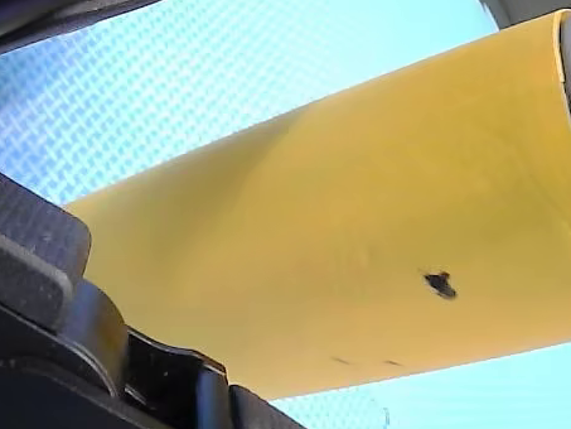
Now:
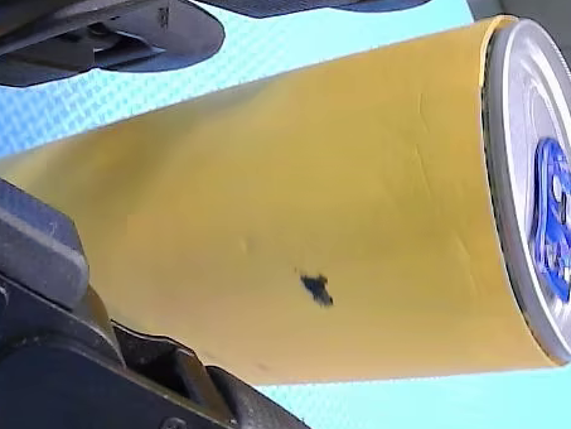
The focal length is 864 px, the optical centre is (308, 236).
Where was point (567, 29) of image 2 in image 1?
out of view
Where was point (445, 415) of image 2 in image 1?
[505, 390]
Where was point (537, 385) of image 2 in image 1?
out of view
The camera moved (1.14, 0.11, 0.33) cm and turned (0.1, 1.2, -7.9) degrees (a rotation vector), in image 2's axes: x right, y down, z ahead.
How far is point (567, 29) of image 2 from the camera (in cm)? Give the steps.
Match in image 1: out of view, so can't triangulate
Estimated depth ≈ 240.1 cm
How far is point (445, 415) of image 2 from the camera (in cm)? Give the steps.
Match in image 1: (505, 390)
Lens distortion: too large to triangulate
Estimated depth ≈ 44.6 cm
